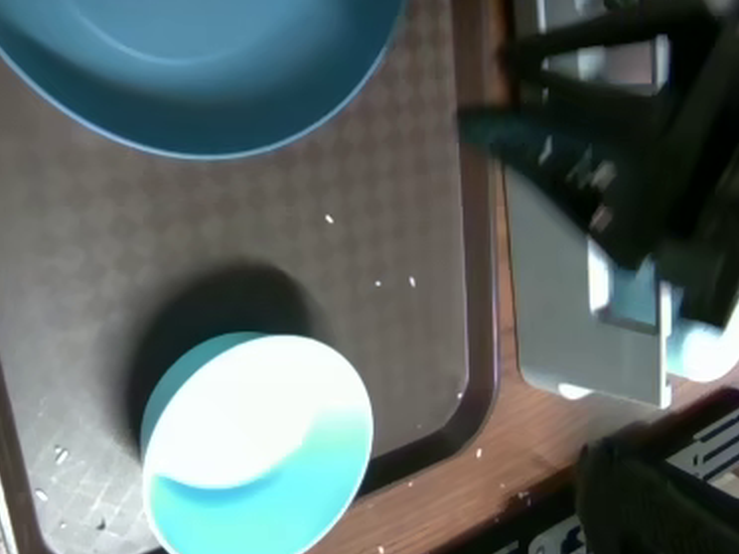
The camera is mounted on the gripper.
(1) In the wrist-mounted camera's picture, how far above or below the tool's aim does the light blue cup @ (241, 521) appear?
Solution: down: 202 mm
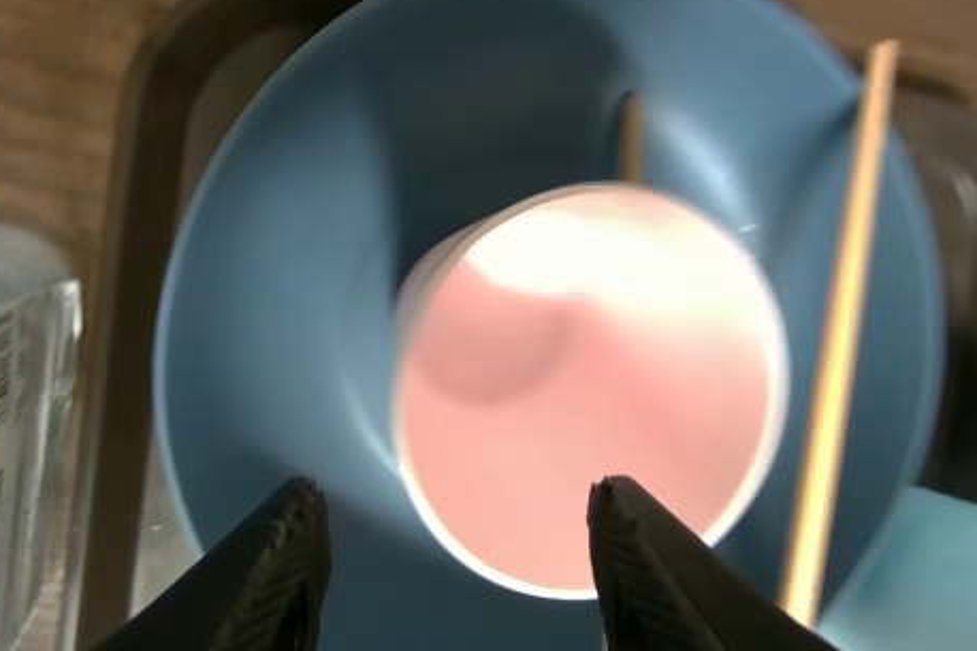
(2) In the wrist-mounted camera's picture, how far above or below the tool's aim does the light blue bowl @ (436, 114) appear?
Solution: up: 26 mm
